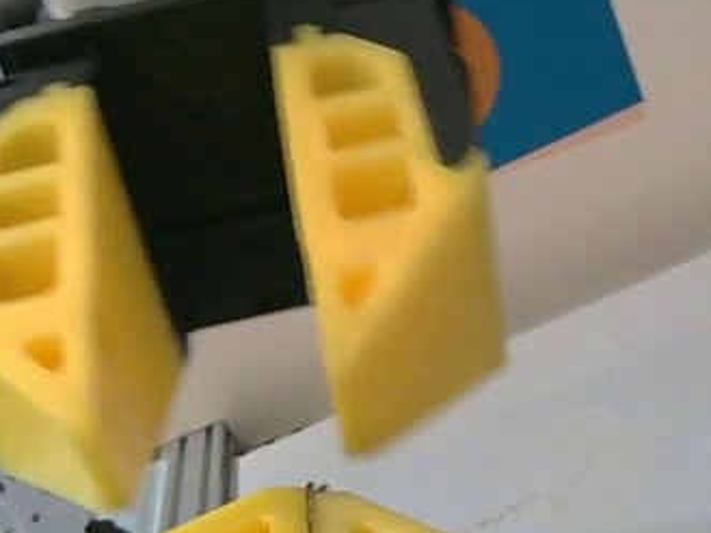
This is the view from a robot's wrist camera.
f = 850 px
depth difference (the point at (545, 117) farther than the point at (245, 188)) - 60.6 cm
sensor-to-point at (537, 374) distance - 72.1 cm
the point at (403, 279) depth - 10.0 cm
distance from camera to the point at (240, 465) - 78.7 cm
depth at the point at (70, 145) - 12.5 cm
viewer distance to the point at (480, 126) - 76.8 cm
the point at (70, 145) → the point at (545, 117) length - 69.0 cm
